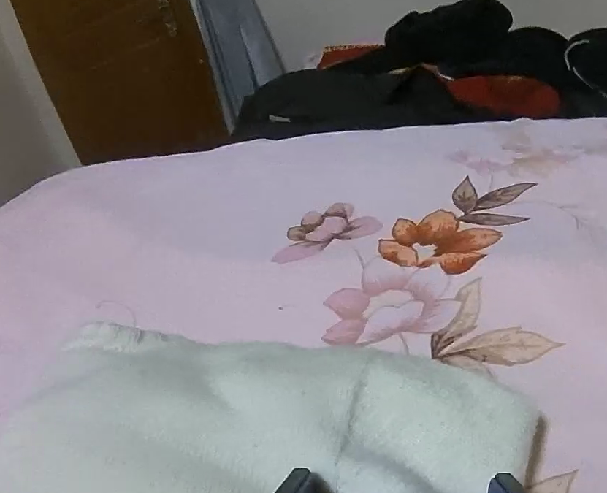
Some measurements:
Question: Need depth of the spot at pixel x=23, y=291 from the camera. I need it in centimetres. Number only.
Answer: 35.9

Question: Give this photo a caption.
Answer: A pale, fuzzy piece of fabric lies on a pink floral sheet.

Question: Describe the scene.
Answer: A pale, fuzzy piece of fabric lies on a pink sheet printed with flowers and leaves. Behind it are dark and red items in a pile, with a brown door and a grey-blue hanging cloth to the left. Two dark gripper tips show at the bottom edge.

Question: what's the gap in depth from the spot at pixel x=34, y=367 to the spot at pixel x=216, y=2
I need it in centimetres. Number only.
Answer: 138.7

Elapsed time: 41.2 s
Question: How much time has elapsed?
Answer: 41.2 s

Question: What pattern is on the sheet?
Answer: Flowers and leaves

